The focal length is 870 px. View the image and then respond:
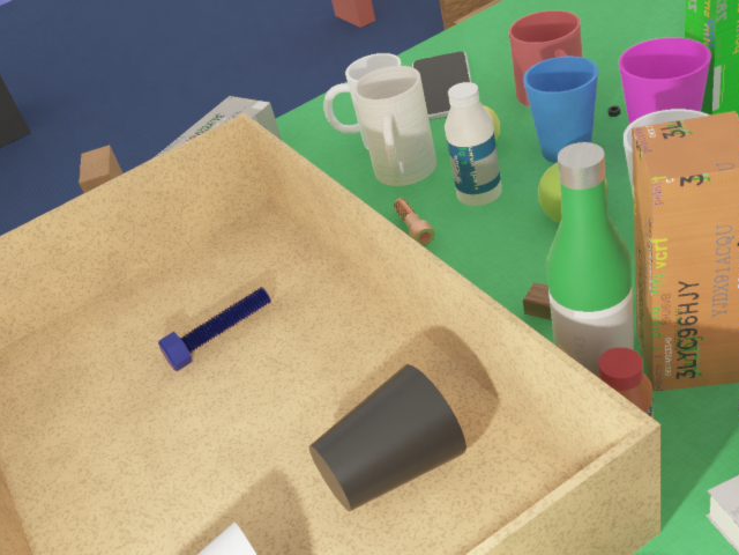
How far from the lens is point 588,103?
3.025ft

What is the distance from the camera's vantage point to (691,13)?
904 millimetres

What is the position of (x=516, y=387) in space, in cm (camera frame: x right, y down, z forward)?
(11.6, 8.7, 69.0)

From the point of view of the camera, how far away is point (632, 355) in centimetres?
62.7

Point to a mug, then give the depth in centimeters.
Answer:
(396,125), 95.6 centimeters

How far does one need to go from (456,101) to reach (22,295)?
501 mm

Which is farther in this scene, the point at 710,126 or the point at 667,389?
the point at 667,389

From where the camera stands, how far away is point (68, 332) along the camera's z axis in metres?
0.930

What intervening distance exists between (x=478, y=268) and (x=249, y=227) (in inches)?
11.26

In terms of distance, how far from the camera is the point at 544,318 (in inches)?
31.45

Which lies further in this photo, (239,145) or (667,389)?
(239,145)

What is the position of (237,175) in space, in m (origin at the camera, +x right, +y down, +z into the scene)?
(-0.152, -0.117, 0.996)

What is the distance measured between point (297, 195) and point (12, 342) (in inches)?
13.80

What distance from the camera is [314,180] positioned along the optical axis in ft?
2.815

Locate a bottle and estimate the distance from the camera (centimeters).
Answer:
[588,264], 61.4 centimeters

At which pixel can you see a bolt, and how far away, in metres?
[210,330], 0.853 metres

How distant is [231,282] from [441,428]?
366mm

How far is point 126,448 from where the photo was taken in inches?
30.89

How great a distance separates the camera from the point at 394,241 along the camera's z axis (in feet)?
2.478

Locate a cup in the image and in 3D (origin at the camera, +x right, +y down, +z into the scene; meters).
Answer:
[388,439], at (0.014, 0.119, 0.641)

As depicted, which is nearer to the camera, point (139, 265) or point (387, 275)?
point (387, 275)
